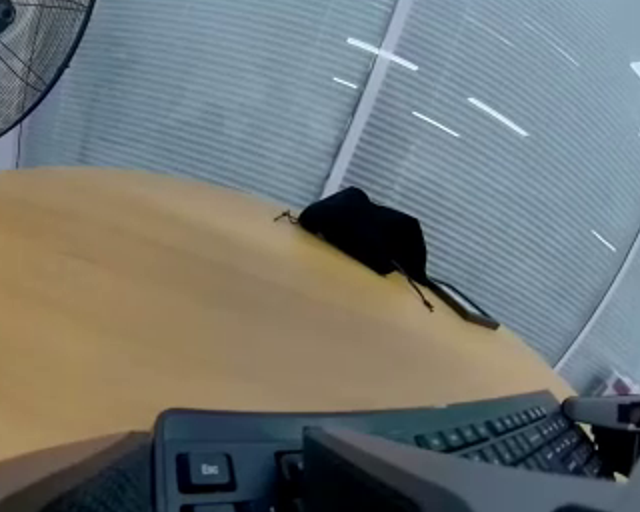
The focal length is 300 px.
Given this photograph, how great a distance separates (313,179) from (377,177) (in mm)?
168

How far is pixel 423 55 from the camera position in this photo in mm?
722

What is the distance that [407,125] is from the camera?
77.9 centimetres

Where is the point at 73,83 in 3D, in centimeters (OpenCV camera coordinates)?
(-67.2, -54.5, 63.8)

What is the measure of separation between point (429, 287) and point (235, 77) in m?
0.665

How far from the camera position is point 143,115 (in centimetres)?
70.2

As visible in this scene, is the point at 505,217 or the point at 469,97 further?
the point at 505,217

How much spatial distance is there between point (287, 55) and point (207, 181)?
38.5cm

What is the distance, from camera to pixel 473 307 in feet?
1.874

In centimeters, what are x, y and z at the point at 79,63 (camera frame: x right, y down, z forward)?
(-63.9, -59.6, 62.2)

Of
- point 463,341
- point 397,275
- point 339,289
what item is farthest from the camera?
point 397,275

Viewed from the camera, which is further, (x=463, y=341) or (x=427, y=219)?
(x=427, y=219)

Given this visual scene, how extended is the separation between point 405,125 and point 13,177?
0.822m

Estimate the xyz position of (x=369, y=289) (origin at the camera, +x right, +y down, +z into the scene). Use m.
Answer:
(0.064, 0.042, 0.401)

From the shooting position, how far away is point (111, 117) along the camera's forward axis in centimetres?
69.0

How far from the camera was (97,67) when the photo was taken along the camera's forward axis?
637 mm

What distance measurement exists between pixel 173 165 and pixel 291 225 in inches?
17.20

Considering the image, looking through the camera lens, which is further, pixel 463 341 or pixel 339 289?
pixel 463 341

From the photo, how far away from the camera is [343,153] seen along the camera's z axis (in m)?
0.781

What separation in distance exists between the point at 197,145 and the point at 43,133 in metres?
0.535

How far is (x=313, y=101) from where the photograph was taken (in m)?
0.741

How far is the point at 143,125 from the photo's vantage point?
0.710m

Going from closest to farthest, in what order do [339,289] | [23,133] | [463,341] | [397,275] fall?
[339,289] < [463,341] < [397,275] < [23,133]
